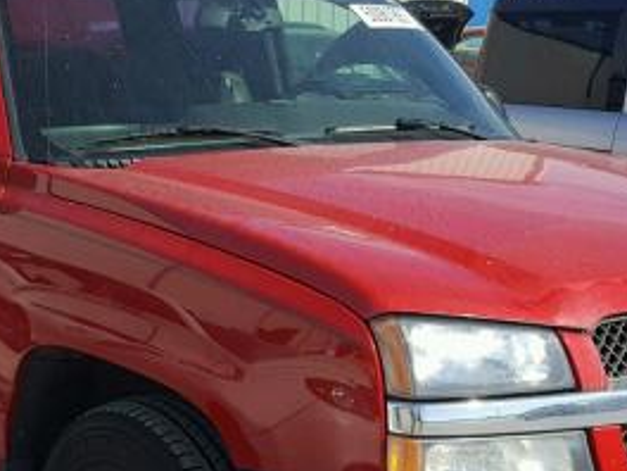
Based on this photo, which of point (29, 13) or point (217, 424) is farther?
point (29, 13)

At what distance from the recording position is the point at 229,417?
9.01ft

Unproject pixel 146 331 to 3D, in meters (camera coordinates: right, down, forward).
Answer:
(-0.34, 0.20, 2.93)

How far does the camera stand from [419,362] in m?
2.53

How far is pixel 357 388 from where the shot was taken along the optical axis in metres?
2.54

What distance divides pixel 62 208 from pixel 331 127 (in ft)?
3.12

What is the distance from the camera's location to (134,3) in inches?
153

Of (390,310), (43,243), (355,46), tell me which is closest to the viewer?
(390,310)

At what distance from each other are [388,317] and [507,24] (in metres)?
4.63

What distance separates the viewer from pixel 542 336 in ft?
8.57

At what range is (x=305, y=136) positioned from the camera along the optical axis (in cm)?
379

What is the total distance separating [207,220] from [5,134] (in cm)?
81

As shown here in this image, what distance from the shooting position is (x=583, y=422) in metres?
2.61

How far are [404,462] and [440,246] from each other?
0.48 metres

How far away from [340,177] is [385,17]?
1327mm

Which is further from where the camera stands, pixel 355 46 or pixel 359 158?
pixel 355 46

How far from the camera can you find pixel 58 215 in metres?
3.20

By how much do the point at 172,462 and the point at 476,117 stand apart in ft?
5.94

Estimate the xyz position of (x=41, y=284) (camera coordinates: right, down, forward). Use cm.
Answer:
(-62, 11, 321)

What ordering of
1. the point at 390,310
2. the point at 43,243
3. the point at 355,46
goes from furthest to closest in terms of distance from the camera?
the point at 355,46 → the point at 43,243 → the point at 390,310

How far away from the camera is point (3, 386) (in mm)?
3356

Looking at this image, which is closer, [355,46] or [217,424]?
[217,424]

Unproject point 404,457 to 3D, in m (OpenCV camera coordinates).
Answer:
(0.16, 0.39, 2.51)
